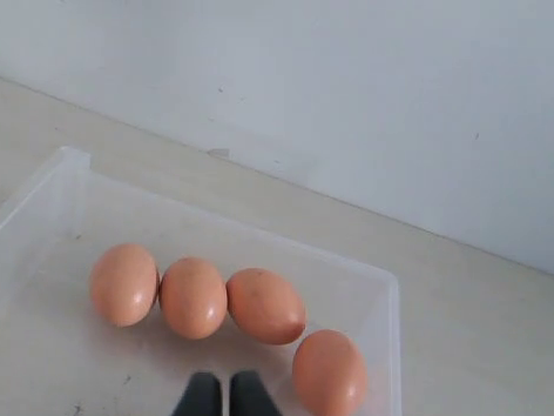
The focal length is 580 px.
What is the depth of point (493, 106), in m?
0.455
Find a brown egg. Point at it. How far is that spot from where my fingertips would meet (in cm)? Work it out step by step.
Where the fingertips would meet: pixel (231, 410), depth ≈ 12.0 cm
Brown egg: pixel (328, 363), depth ≈ 33.3 cm
Forward = object depth - fingertip depth = 33.3 - 12.0 = 21.3 cm
Right of the fingertips ≈ 5.5 cm
Down from the fingertips ≈ 3.0 cm
Distance = √(forward² + right² + down²) = √(21.3² + 5.5² + 3.0²) = 22.2 cm
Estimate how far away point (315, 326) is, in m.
0.420
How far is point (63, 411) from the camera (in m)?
0.319
